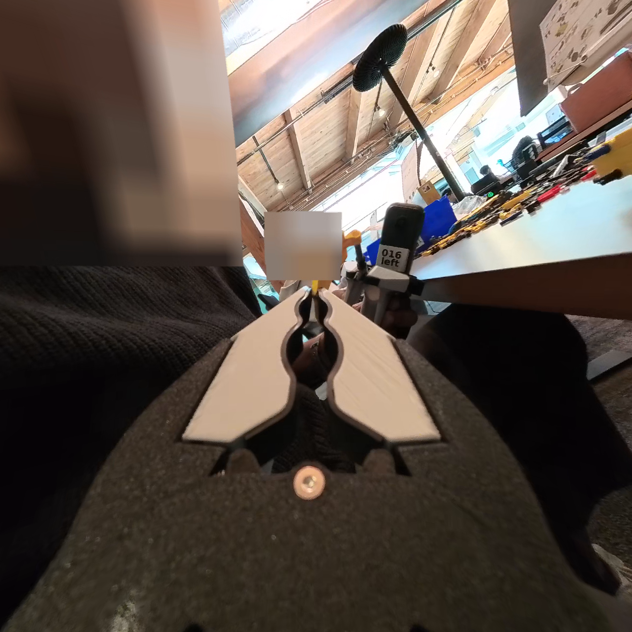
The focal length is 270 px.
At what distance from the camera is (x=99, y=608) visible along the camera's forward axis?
0.125 feet

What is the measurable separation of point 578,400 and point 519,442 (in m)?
0.114

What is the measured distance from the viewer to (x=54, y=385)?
146 mm

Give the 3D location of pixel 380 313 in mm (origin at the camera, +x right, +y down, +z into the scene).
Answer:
(60, -2, 247)

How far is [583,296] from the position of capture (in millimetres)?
123

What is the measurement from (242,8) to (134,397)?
2659mm

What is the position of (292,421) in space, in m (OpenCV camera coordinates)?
(-0.006, 0.029, 0.073)

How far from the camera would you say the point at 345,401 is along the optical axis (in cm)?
7.4

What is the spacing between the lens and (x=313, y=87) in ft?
8.050

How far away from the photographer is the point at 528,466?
1.177 ft

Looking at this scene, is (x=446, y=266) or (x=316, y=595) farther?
(x=446, y=266)

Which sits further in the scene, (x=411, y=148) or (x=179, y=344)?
(x=411, y=148)

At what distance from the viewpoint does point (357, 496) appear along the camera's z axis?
5.0 cm

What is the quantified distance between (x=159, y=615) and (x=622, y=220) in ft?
0.683

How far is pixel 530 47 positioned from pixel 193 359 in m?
0.872

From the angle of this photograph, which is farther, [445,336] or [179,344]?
[445,336]

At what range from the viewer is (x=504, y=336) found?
1.279ft
